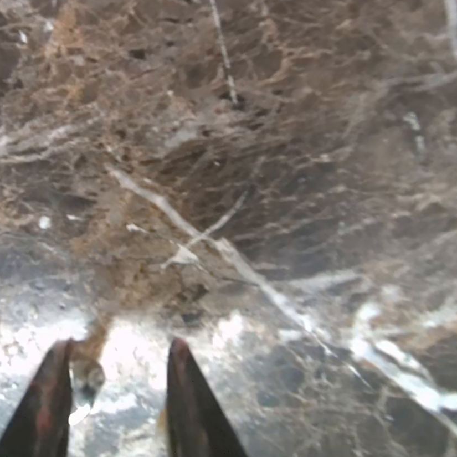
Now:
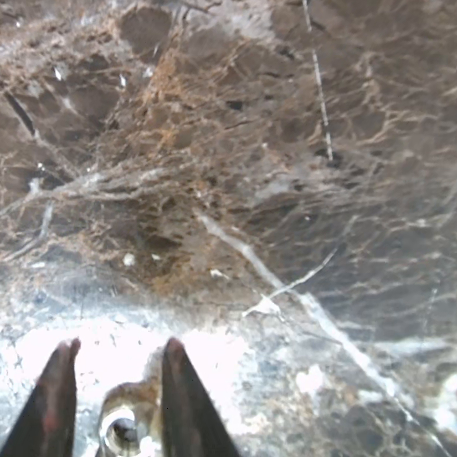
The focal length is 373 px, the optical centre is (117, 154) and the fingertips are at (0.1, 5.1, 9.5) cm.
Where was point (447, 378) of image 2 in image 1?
[360, 308]
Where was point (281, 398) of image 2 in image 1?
[205, 346]
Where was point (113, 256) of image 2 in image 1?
[28, 220]
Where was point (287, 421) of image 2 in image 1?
[213, 369]
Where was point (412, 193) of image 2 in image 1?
[314, 128]
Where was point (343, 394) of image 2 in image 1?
[264, 335]
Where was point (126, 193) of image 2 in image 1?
[36, 153]
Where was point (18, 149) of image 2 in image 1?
out of view
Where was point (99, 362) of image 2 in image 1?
[23, 332]
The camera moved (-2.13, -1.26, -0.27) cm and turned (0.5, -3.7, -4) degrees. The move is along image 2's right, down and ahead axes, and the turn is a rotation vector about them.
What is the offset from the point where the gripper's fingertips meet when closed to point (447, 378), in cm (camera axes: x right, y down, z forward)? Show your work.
In image 1: (360, 308)
Lens distortion: small
Without the rotation = (360, 308) rotated by (-0.5, 3.7, 4) degrees = (385, 337)
Shift in x = 385 − 447 = -62 px
Pixels from centre = 385 − 117 = 268 px
Depth = (focal length × move right − pixels from centre × move ahead) ÷ shift = (373 × (-2.13) − 268 × (-0.27)) ÷ (-62) = (-794.49 − (-72.36)) ÷ (-62) = -722.13 ÷ (-62) = 11.6 cm
Right of the camera ≈ 10.3 cm
Down from the camera ≈ 6.5 cm
Offset = (right, down, depth) − fingertips = (10.3, 6.5, 11.6) − (0.1, 5.1, 9.5) = (10.2, 1.4, 2.1) cm
Is that point where the fingertips would close? no
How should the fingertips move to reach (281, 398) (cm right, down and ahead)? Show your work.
In image 1: (205, 346)
Lens distortion: small
Without the rotation = (205, 346) rotated by (-0.5, 3.7, 4) degrees = (217, 360)
Shift in x = 217 − 281 = -64 px
Pixels from centre = 217 − 117 = 100 px
Depth = (focal length × move right − pixels from centre × move ahead) ÷ shift = (373 × (-2.13) − 100 × (-0.27)) ÷ (-64) = (-794.49 − (-27)) ÷ (-64) = -767.49 ÷ (-64) = 12.0 cm
Right of the camera ≈ 5.3 cm
Down from the camera ≈ 7.3 cm
Offset = (right, down, depth) − fingertips = (5.3, 7.3, 12.0) − (0.1, 5.1, 9.5) = (5.2, 2.2, 2.5) cm
Is that point where the fingertips would close? no
